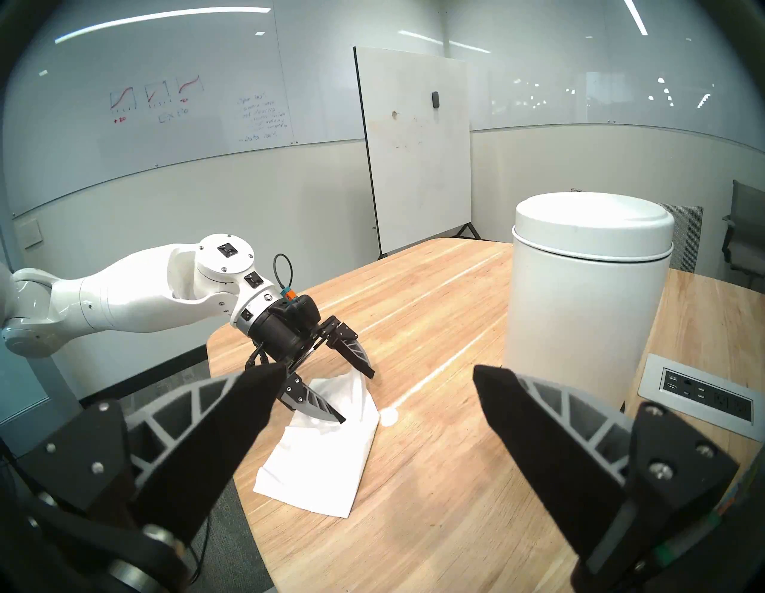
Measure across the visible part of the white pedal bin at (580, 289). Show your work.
Physical size ≈ 15.5 cm
Edge pixels: (511, 275), (657, 311)
Size in pixels = sqrt((657 - 511)^2 + (311 - 275)^2) = 150 px
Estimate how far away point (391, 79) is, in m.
1.922
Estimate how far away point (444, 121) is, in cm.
236.8
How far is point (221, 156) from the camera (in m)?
1.633
